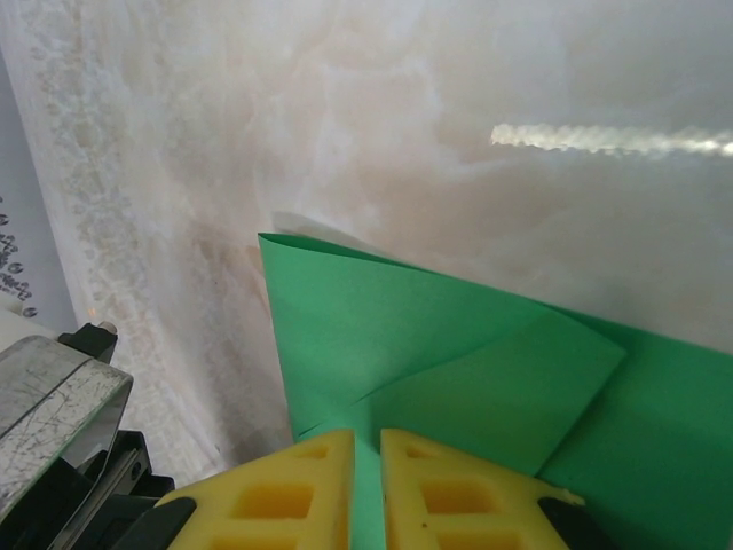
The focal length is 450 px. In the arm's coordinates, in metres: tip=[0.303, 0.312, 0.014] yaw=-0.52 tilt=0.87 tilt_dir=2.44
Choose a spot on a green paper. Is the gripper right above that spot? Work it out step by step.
Green paper: pixel (362, 321)
Going straight down, the gripper lands at: (387, 440)
Gap right in the image ≈ -0.004 m
Gap up in the image ≈ 0.028 m
Image right, in the arm's axes = (cos(yaw), sin(yaw)) = (cos(-0.52), sin(-0.52)) = (0.868, -0.497)
Image up, in the arm's axes = (-sin(yaw), cos(yaw)) = (0.497, 0.868)
Move = gap right × image right + gap up × image up = -0.004 × (0.868, -0.497) + 0.028 × (0.497, 0.868) = (0.010, 0.026) m
Target = tip + move = (0.303, 0.312) + (0.010, 0.026) = (0.313, 0.338) m
Length of the move = √(0.010² + 0.026²) = 0.028 m
Lined up (within 0.02 m)? 0.028 ≥ 0.02, so no
